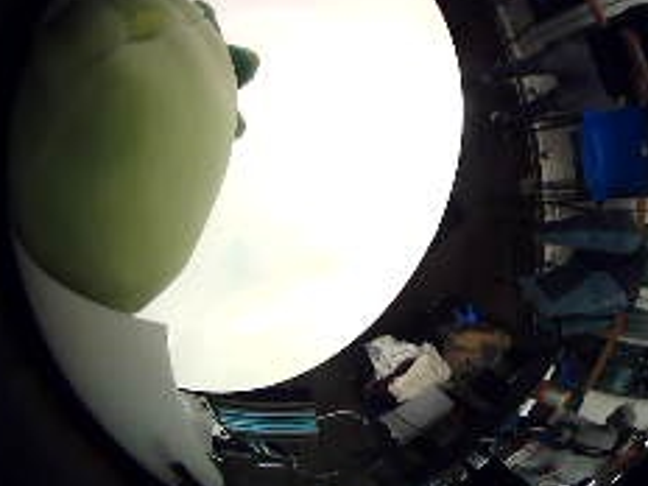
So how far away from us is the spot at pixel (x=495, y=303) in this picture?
145.1 centimeters

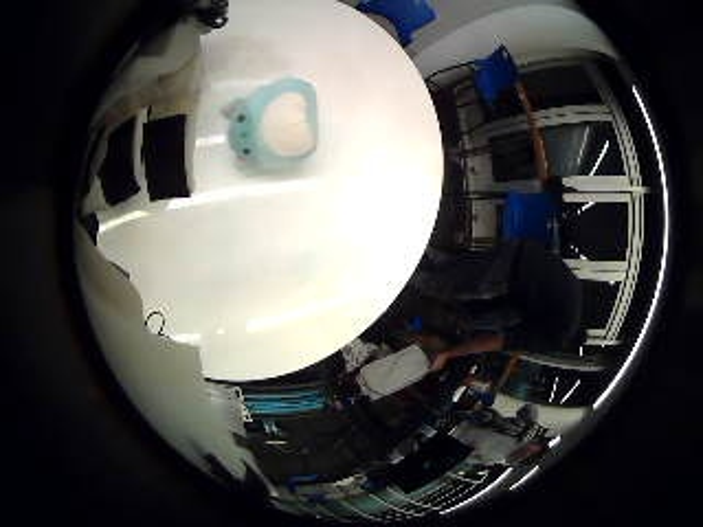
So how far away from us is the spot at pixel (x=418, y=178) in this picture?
41.3 centimeters

